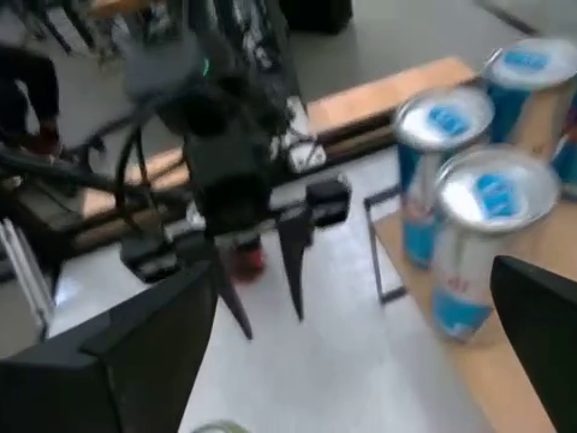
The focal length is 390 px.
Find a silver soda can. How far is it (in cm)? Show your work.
Position in the image: (533, 67)
Edges: (484, 76), (568, 103)
Span in the image = sqrt((568 - 484)^2 + (103 - 76)^2) = 88 px
Actual span ≈ 5.3 cm
Depth = focal length * actual span / span in the image = 390 * 5.3 / 88 = 23.5 cm
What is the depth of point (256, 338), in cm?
47.6
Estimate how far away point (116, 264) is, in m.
0.603
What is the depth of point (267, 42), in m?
2.276
